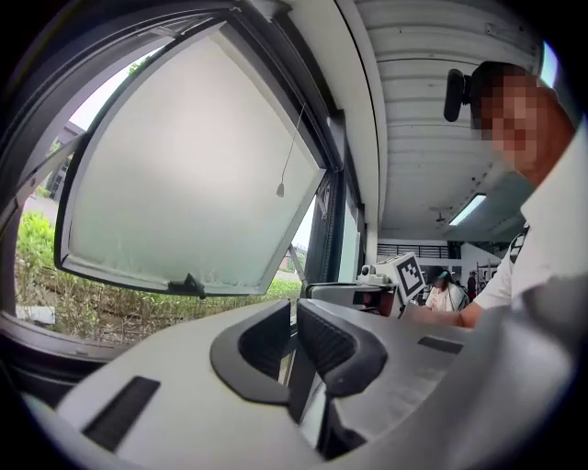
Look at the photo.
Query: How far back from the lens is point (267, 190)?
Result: 54.5 centimetres from the camera.
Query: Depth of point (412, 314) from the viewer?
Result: Its depth is about 17.7 centimetres.
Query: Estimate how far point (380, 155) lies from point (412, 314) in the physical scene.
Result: ~177.2 centimetres
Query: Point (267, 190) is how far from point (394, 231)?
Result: About 435.6 centimetres, straight-line.
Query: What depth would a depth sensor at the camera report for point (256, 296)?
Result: Point (256, 296) sits about 63.7 centimetres away.
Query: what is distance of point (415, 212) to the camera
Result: The camera is 248.9 centimetres from point (415, 212).
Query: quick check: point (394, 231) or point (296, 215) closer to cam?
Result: Point (296, 215) is closest.
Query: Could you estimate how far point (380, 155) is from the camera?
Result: It's 134.0 centimetres away.
